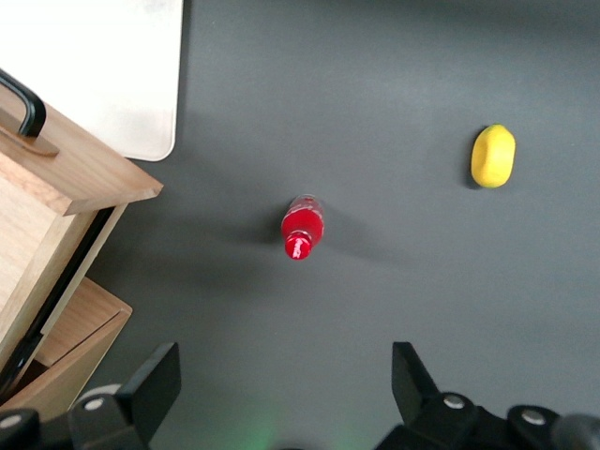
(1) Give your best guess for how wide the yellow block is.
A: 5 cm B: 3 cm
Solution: A
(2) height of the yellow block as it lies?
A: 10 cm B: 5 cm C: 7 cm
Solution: B
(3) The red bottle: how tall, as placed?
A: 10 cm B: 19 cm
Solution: B
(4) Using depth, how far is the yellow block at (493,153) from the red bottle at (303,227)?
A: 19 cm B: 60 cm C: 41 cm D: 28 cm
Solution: D
